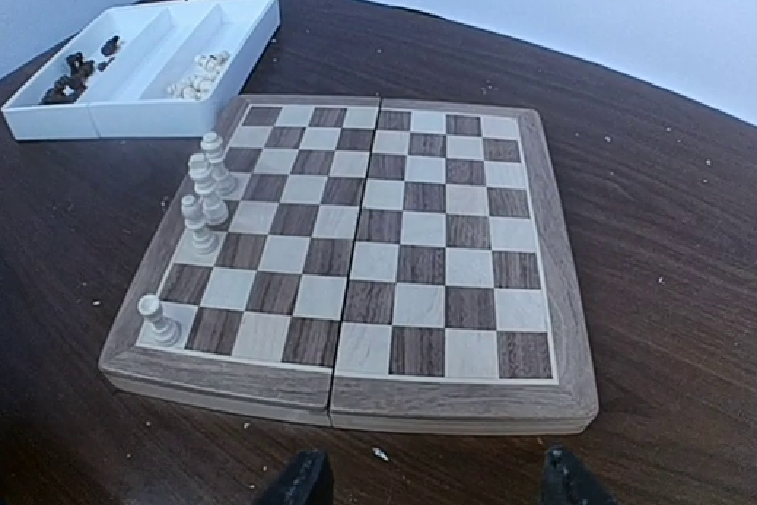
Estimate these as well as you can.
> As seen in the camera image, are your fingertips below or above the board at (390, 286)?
In the camera image, the fingertips are below the board at (390, 286).
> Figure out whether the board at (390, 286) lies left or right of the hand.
Left, judging by the image.
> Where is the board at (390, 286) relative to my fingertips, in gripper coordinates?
Shift 2.2 cm left, 7.3 cm down and 18.7 cm forward.
